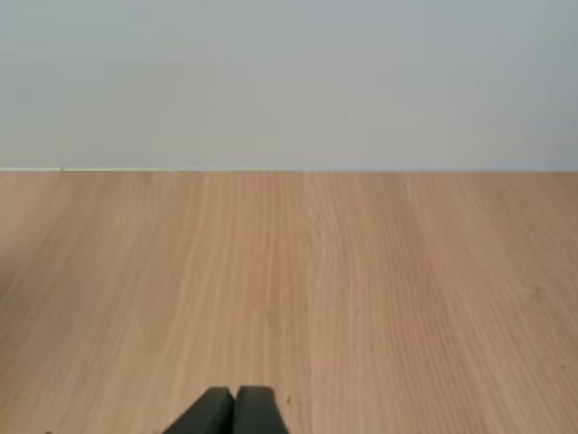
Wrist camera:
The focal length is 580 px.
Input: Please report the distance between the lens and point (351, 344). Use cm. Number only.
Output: 31.0
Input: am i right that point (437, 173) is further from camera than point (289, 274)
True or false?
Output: True.
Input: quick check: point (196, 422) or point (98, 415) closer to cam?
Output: point (196, 422)
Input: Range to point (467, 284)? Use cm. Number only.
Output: 35.6
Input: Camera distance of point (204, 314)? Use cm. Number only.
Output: 33.1
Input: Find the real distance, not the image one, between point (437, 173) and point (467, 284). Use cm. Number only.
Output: 15.1
